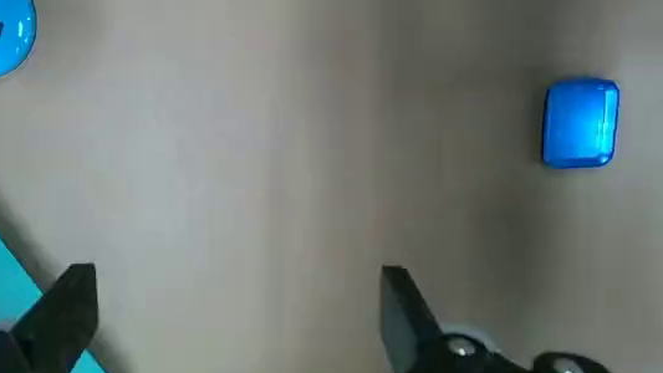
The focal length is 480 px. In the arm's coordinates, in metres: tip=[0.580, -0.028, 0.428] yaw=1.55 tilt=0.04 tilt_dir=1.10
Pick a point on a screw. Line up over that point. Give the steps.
Screw: pixel (565, 367)
Where the gripper would land: (252, 106)
Error right in the picture ≈ 0.062 m
Error up in the picture ≈ 0.013 m, after correcting for the viewing angle (in raw pixels, the point is below the landing spot)
Picture right, in the arm's axes = (cos(yaw), sin(yaw)) = (cos(1.55), sin(1.55)) = (0.021, 1.000)
Picture up, in the arm's axes = (-sin(yaw), cos(yaw)) = (-1.000, 0.021)
Move = error right × picture right + error up × picture up = 0.062 × (0.021, 1.000) + 0.013 × (-1.000, 0.021) = (-0.012, 0.062) m
New position = tip + move = (0.580, -0.028) + (-0.012, 0.062) = (0.568, 0.034) m
Distance to move = √((-0.012)² + 0.062²) = 0.063 m
Already lined up (within 0.02 m)? 0.063 ≥ 0.02, so no
